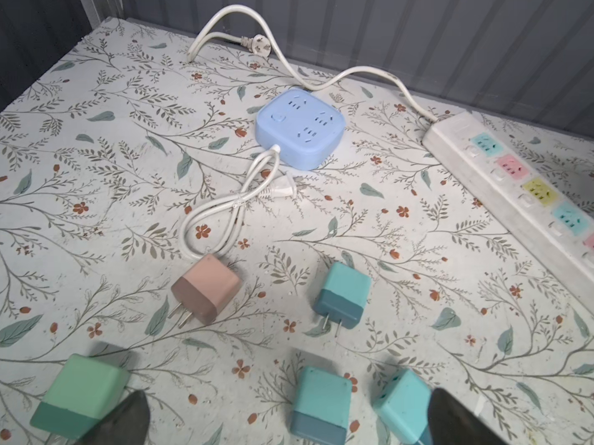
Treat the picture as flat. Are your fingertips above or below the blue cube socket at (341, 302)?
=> Below.
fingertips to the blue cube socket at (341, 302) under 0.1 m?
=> No.
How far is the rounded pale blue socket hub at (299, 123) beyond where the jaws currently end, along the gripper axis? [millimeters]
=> 317 mm.
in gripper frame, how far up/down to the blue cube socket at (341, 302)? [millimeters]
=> 67 mm down.
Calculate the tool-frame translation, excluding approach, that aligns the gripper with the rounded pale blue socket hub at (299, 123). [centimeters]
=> 2.0 cm right, 5.8 cm up.
